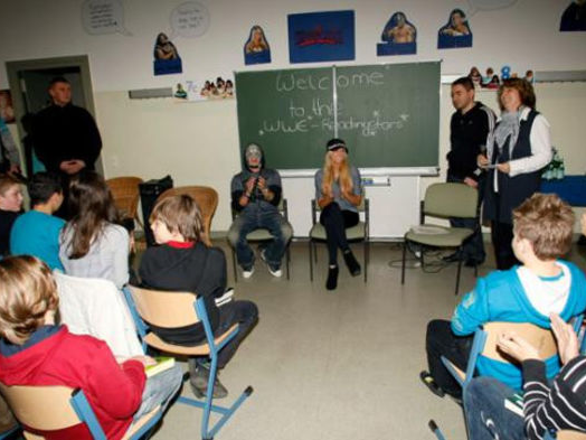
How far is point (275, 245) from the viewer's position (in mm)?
3935

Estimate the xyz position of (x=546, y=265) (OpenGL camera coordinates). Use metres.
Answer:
(0.98, -0.18, -1.49)

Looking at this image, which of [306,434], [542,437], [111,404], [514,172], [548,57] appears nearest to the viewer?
[542,437]

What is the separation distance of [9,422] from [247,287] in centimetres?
229

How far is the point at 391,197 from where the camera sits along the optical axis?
4.62 m

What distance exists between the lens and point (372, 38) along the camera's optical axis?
14.2 ft

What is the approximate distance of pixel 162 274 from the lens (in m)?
1.94

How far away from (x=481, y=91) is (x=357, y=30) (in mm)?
1495

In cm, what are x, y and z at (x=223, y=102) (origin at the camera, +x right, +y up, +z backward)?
(-83, 141, -490)

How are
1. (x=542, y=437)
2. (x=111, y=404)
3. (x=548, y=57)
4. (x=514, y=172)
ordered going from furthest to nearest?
1. (x=548, y=57)
2. (x=514, y=172)
3. (x=111, y=404)
4. (x=542, y=437)

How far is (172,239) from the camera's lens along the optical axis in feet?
6.79

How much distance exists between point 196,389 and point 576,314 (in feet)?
6.29

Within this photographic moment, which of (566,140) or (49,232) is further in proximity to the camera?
(566,140)

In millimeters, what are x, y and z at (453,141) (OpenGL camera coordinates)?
(1649, 803, -4026)

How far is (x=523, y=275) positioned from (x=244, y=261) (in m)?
2.86

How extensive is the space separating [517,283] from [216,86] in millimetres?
4235

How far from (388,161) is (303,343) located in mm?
2536

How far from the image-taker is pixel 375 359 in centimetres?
250

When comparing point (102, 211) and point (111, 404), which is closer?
point (111, 404)

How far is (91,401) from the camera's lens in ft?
4.22

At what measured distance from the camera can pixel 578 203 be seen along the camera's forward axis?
3.95 m

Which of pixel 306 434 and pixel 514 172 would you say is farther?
pixel 514 172

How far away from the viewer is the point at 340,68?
14.6 feet
